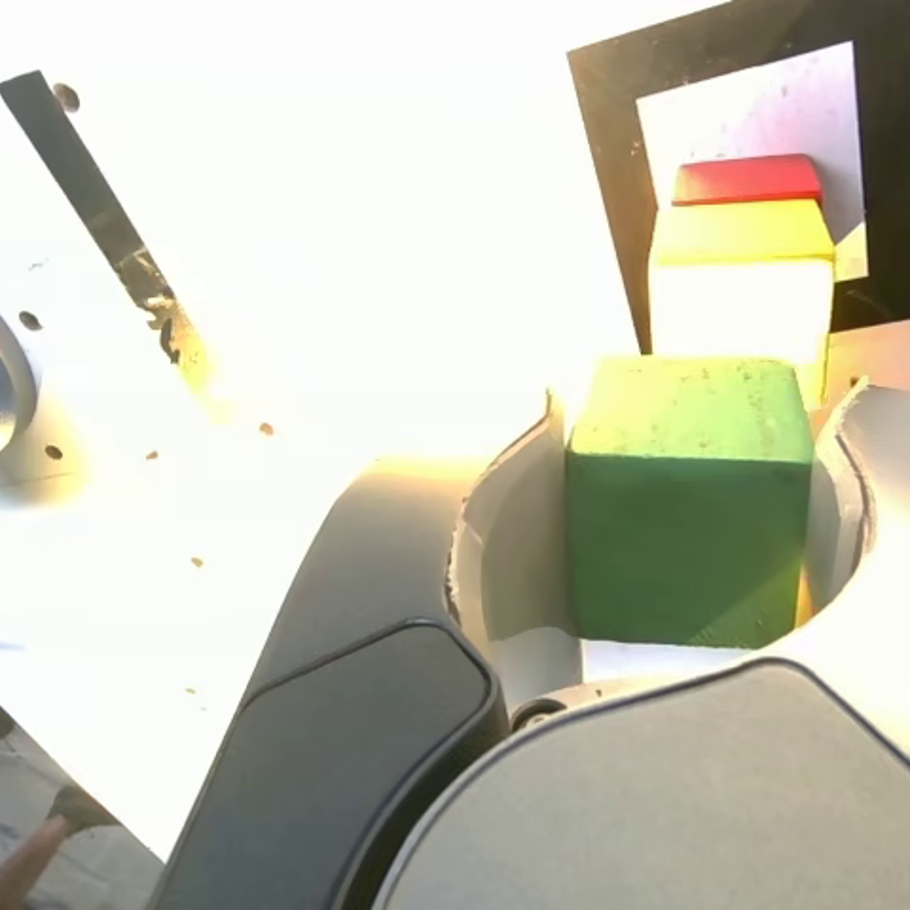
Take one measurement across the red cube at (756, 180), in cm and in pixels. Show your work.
True span ≈ 3.9 cm
Endpoints: (677, 180), (818, 180)
Span in pixels = 818 - 677 = 141 px
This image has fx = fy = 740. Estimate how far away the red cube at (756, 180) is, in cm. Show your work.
Distance from the camera = focal length × true span / span in pixels = 740 × 3.9 / 141 = 20.5 cm
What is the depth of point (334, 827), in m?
0.059
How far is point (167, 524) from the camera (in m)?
0.360
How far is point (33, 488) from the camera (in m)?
0.359
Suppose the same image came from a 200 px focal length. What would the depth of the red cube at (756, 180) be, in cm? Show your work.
Distance from the camera = focal length × true span / span in pixels = 200 × 3.9 / 141 = 5.5 cm
